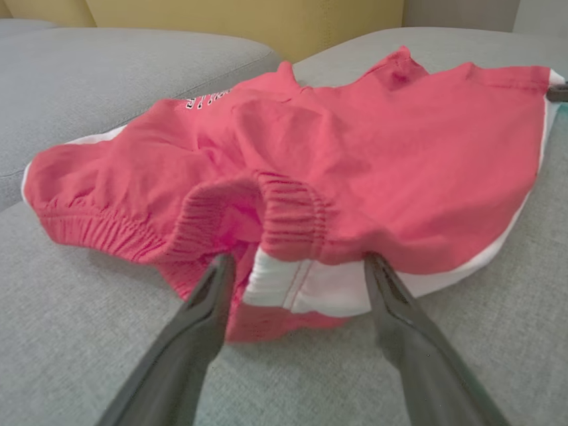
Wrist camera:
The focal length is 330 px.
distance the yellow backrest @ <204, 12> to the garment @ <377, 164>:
81.0 cm
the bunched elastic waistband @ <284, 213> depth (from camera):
9.6 cm
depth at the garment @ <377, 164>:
18.4 cm
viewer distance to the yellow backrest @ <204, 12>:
81.1 cm
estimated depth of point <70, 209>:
15.4 cm
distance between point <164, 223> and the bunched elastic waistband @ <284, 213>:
7.1 cm
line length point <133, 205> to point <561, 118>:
28.6 cm
